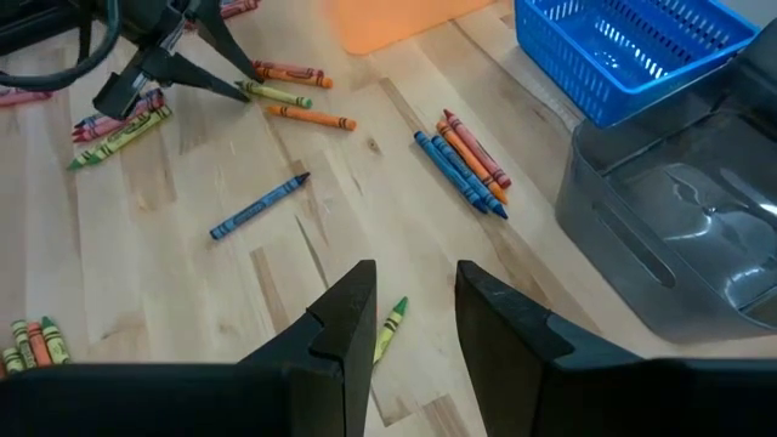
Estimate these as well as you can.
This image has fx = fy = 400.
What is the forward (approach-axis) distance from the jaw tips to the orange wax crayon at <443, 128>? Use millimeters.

Roughly 240 mm ahead of the tips.

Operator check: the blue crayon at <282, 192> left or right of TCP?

Left!

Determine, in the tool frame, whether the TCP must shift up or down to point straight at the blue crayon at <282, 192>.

Go down.

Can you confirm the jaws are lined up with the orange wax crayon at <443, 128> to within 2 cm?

no

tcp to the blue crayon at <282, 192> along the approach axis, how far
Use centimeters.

Approximately 21.2 cm.

